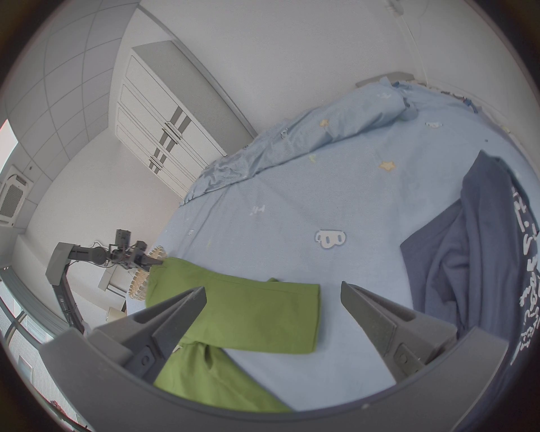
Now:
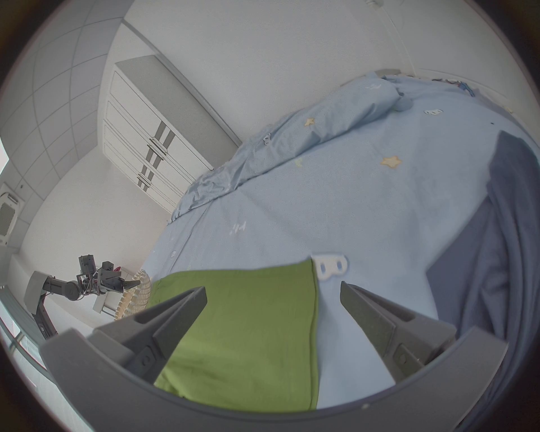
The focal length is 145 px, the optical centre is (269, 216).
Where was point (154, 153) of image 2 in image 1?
[169, 137]
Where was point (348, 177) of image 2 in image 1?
[352, 174]
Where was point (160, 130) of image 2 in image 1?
[176, 115]
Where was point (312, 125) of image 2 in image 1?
[326, 126]
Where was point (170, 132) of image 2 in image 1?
[187, 117]
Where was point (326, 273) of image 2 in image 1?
[330, 243]
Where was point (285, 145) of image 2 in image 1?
[300, 141]
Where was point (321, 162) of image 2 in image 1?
[332, 160]
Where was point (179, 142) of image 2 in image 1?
[195, 128]
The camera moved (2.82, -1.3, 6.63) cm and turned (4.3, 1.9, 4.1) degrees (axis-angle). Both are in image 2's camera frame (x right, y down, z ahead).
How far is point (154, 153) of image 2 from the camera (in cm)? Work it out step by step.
In image 1: (169, 137)
Lens distortion: too large to triangulate
Depth by eye ≈ 121.0 cm
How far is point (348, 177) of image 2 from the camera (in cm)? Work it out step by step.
In image 1: (352, 174)
Lens distortion: too large to triangulate
Depth by eye ≈ 22.6 cm
